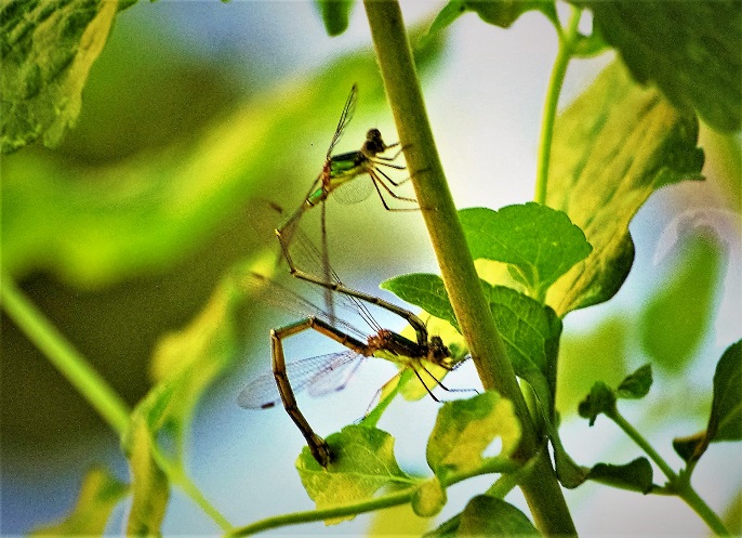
> need width of the green leaf near (x=613, y=175)
Reply in plain English.
The green leaf near (x=613, y=175) is roughly 20 millimeters across.
> For a two-finger grasp, how wide is the mating damselfly pair? Reply in plain English.
The breadth of the mating damselfly pair is about 34 millimeters.
> How long is the mating damselfly pair, measured along its longest visible side? Reply in plain English.
Measured end to end, the mating damselfly pair is approximately 61 millimeters.
> Which one is more distant from the lens: the mating damselfly pair or the green leaf near (x=613, y=175)? Reply in plain English.
Out of the mating damselfly pair and the green leaf near (x=613, y=175), the one further from the camera is the mating damselfly pair.
